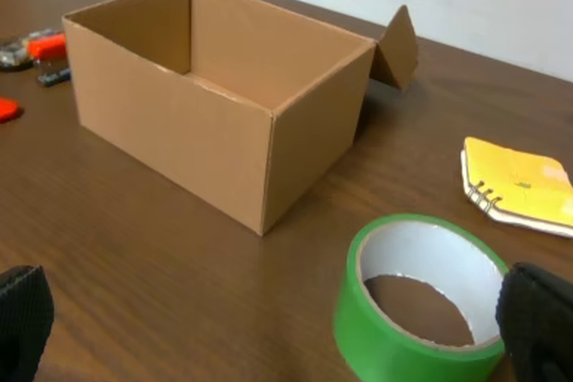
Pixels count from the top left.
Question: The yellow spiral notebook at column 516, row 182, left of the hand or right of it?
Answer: right

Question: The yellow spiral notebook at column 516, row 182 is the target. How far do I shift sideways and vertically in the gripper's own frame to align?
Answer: 183 mm right; 114 mm down

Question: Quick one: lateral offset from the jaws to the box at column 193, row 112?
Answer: 50 mm left

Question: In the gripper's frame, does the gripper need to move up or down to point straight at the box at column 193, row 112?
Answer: down

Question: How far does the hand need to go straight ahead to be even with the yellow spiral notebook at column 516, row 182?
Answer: roughly 235 mm

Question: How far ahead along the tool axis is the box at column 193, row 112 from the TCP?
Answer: roughly 201 mm

